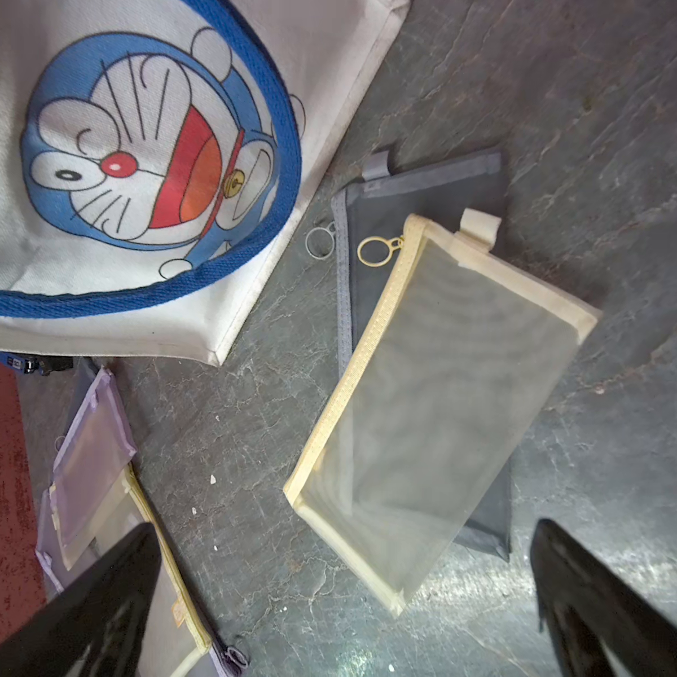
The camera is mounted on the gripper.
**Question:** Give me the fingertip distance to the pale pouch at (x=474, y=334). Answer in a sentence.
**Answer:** The gap from the gripper tips to the pale pouch at (x=474, y=334) is around 17.6 cm.

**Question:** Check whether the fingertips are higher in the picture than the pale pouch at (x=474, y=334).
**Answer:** No.

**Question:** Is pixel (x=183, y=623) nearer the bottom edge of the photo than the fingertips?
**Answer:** Yes.

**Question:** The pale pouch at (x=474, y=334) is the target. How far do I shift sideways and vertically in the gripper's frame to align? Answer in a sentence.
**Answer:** In gripper coordinates, pointing the fingers straight at the pale pouch at (x=474, y=334) calls for a shift of 8.5 cm to the right and 2.1 cm down.

